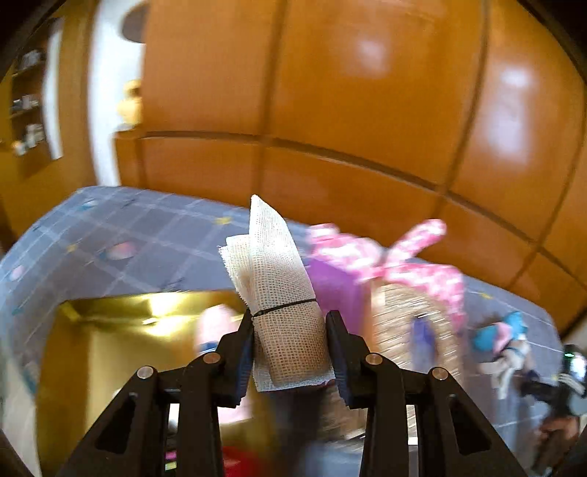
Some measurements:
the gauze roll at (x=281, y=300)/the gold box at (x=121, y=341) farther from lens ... the gold box
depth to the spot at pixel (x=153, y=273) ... 31.4 centimetres
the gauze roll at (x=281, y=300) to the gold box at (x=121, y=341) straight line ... 25.7 centimetres
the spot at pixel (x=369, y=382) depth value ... 6.5 centimetres
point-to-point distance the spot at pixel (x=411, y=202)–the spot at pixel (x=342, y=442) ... 42.8 centimetres
